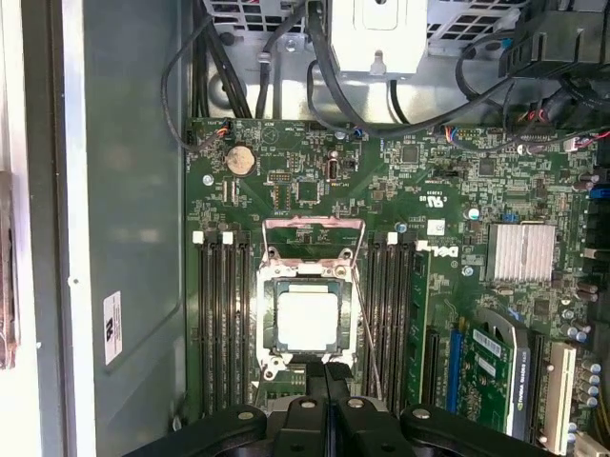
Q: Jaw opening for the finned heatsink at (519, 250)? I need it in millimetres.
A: 49 mm
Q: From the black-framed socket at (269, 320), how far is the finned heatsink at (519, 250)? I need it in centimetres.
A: 19.4 cm
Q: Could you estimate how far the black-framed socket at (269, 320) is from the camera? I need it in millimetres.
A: 285 mm
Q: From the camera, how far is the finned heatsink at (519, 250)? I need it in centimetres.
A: 27.9 cm
